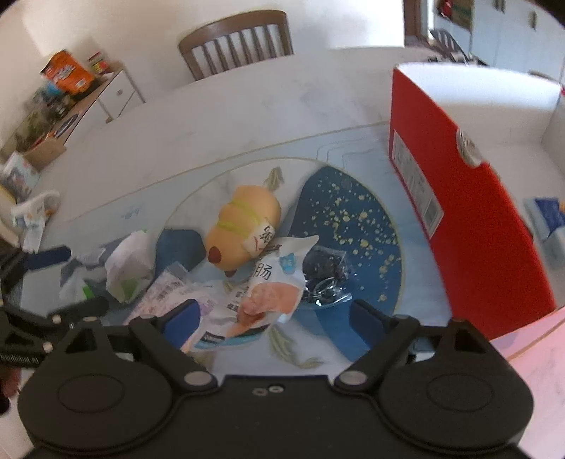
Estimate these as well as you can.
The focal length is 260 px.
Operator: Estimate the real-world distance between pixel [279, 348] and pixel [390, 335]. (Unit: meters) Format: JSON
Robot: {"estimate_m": 0.126}
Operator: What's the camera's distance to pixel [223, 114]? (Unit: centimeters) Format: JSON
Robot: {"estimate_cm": 36.3}
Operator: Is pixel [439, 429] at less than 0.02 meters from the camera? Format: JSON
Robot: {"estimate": false}
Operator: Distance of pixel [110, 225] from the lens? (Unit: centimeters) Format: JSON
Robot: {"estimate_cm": 30.3}
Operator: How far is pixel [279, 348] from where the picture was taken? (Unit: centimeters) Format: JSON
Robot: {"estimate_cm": 18.7}
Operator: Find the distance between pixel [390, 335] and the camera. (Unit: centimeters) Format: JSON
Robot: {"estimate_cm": 7.7}
